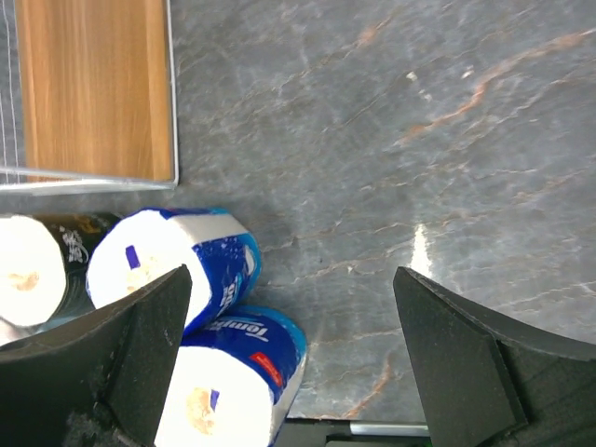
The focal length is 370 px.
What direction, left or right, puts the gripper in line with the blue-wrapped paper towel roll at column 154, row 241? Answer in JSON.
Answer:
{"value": "left"}
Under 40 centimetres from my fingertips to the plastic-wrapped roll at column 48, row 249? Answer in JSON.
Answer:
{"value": true}
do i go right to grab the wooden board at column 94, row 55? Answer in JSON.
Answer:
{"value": false}
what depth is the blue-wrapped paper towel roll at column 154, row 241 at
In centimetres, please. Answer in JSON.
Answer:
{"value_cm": 27}
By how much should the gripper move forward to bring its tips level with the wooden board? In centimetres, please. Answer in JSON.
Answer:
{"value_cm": 31}
